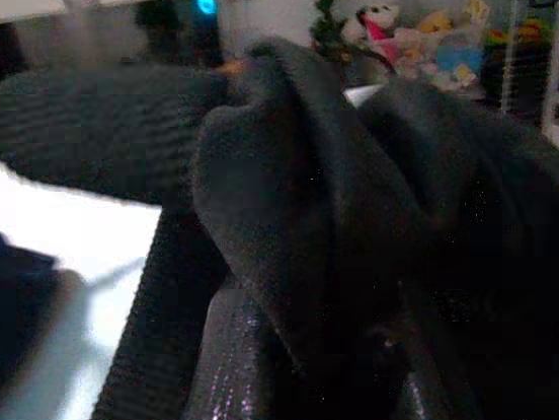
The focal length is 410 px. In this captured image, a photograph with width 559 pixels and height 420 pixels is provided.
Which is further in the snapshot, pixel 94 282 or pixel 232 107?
pixel 94 282

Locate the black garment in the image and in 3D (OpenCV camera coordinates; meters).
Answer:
[295, 197], at (0.002, -0.002, 0.057)

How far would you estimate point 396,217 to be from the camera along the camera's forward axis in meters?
0.060

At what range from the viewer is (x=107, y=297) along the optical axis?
216 millimetres

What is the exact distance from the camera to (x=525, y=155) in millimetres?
77

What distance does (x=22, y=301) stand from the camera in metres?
0.194

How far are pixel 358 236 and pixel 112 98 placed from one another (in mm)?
43

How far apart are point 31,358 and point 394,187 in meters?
0.185

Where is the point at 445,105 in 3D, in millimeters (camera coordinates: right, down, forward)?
(29, -19, 74)

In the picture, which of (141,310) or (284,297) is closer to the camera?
(284,297)

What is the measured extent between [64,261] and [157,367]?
0.212 meters

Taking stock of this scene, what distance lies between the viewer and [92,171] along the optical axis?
0.064m

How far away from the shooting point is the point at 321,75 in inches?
2.57

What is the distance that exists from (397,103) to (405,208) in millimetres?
24

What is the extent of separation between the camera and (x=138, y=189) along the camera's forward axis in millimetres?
64

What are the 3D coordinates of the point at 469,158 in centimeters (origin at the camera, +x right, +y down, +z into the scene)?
(3.3, -0.9, 7.1)

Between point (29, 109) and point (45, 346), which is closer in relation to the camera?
point (29, 109)

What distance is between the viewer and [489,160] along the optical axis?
7.6cm
